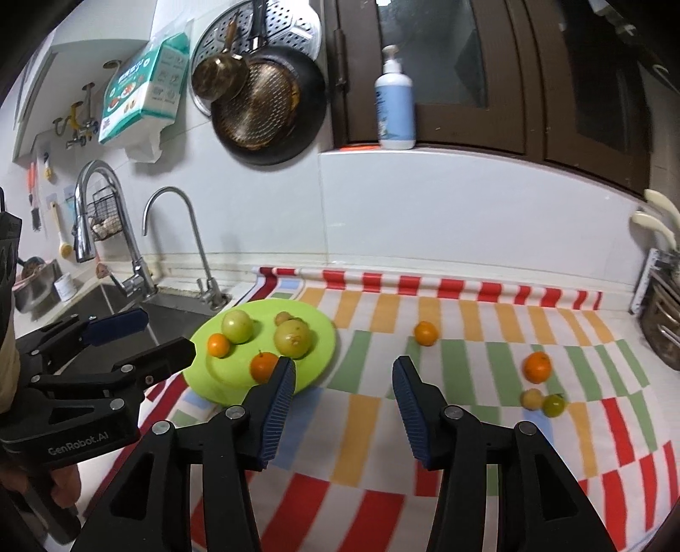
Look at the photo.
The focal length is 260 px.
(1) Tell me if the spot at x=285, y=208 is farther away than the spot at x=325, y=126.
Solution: yes
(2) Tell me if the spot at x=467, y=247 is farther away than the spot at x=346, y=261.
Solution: no
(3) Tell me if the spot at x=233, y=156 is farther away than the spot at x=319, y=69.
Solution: yes
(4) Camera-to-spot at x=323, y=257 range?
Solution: about 48.6 cm
